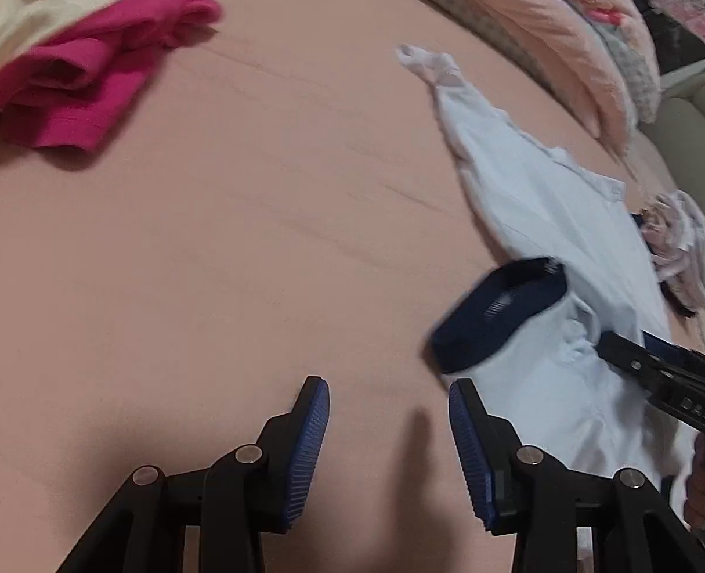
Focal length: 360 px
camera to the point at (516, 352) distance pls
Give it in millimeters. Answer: roughly 156 mm
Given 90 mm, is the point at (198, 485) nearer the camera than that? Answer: yes
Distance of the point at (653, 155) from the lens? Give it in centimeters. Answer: roughly 87.3 cm
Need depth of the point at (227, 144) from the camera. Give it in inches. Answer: roughly 6.3 in
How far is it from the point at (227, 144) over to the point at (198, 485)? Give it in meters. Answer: roughly 0.151 m
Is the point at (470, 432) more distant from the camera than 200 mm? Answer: no
